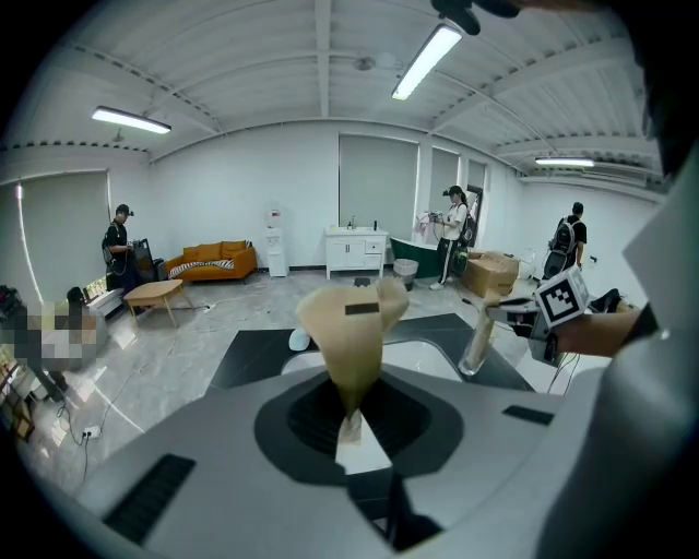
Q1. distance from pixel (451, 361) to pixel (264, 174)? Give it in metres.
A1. 3.417 metres

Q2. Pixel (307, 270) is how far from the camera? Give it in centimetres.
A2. 316.1 centimetres

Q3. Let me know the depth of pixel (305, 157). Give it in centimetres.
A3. 241.5 centimetres

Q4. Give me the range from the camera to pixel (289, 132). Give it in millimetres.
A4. 2182 millimetres

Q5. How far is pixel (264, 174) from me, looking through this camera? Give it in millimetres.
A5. 2408 millimetres

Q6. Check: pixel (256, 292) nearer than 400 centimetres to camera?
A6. yes

